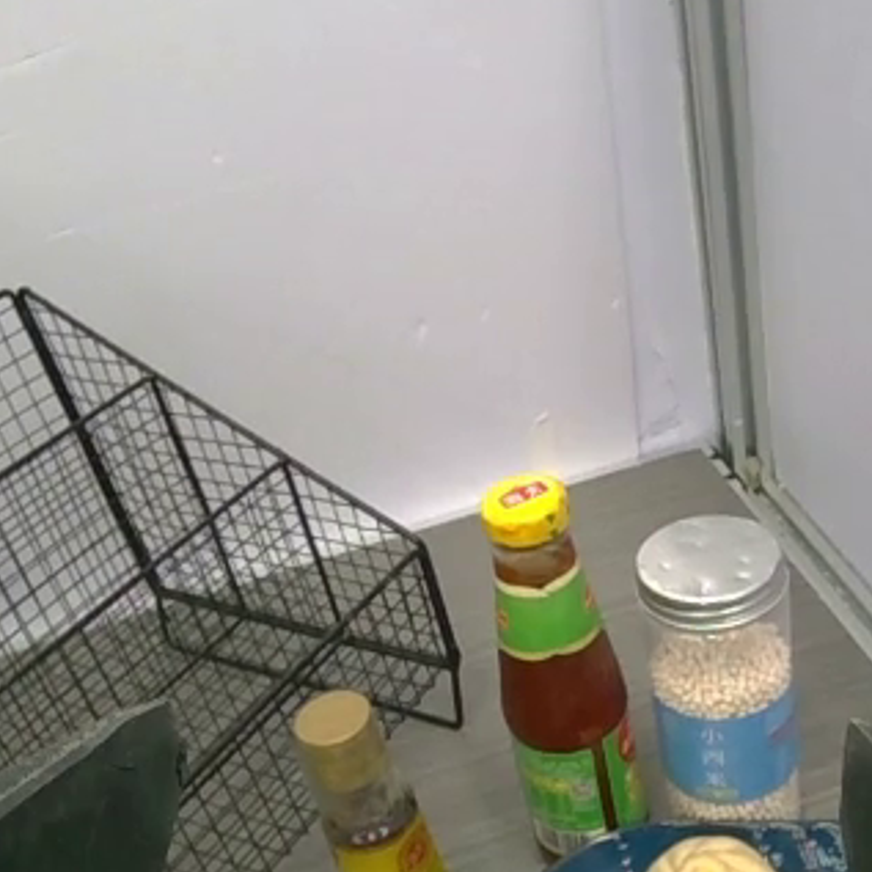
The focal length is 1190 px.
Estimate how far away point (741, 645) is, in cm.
45.0
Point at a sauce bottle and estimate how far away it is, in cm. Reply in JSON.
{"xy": [557, 661], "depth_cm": 46.3}
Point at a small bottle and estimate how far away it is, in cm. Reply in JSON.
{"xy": [378, 834], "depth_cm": 43.5}
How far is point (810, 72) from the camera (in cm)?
60.0
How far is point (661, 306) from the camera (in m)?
0.785
